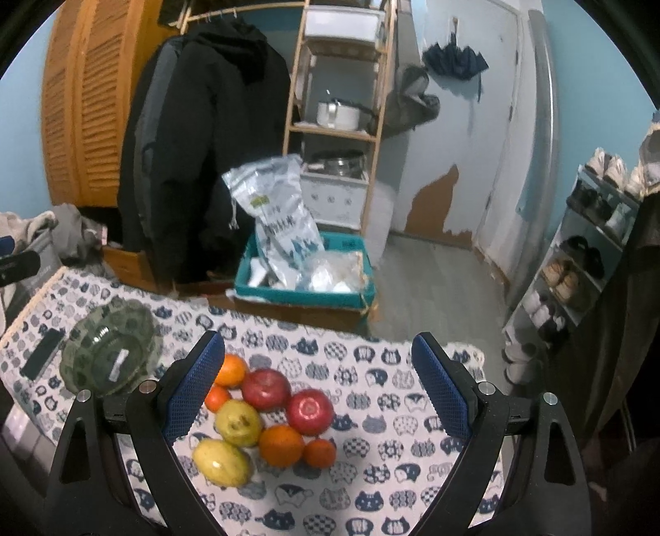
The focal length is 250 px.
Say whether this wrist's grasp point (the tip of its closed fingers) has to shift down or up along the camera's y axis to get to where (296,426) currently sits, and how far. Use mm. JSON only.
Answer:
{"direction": "down", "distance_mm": 185}

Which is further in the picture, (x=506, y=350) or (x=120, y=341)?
(x=506, y=350)

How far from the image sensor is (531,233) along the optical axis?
101.6 cm

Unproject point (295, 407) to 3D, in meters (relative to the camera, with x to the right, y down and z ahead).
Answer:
(-0.033, 0.195, 0.315)

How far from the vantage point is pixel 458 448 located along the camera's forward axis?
11.19 inches

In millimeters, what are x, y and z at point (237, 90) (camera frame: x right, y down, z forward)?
(-229, -496, 562)

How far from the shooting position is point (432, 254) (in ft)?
5.19

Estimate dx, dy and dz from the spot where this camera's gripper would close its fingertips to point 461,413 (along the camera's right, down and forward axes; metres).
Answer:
(0.045, 0.011, -0.066)

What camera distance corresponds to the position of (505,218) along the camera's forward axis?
1.37 m

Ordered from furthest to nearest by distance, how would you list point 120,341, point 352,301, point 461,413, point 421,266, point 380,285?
1. point 421,266
2. point 380,285
3. point 352,301
4. point 120,341
5. point 461,413

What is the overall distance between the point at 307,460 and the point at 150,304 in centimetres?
43.4

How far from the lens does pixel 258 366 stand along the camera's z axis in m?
0.41

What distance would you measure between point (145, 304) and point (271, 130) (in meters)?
0.63

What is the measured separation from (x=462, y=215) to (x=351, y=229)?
120.8cm

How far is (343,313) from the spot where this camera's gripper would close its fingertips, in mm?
526

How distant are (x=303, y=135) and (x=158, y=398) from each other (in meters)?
1.06

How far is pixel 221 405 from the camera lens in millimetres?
309

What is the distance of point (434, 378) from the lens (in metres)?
0.09

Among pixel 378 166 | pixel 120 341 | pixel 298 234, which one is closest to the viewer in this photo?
pixel 120 341

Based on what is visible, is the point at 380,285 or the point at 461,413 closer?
the point at 461,413

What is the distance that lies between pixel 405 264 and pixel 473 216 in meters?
0.72

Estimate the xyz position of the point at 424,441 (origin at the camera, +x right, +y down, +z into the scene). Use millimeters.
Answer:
(168, 280, 312)

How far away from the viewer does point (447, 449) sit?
28.9 centimetres

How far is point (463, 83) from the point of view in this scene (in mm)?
1078

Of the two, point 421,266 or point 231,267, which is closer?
point 231,267

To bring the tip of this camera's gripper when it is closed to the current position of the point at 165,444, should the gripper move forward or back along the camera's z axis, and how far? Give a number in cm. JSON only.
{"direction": "back", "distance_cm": 8.3}

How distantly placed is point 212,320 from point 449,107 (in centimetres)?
165.3
